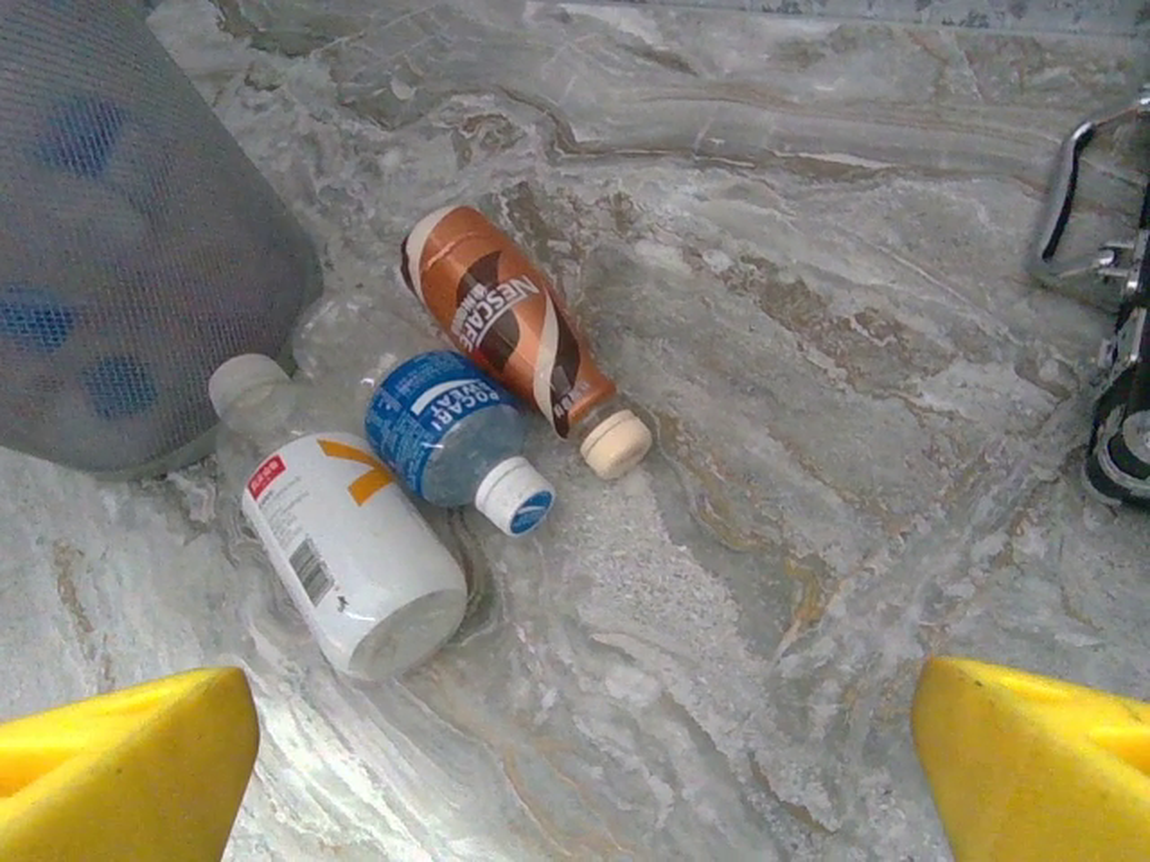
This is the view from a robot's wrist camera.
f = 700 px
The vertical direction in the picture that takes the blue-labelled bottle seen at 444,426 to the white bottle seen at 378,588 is down.
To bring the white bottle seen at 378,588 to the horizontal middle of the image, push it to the right.
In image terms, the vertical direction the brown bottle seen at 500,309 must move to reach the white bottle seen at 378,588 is down.
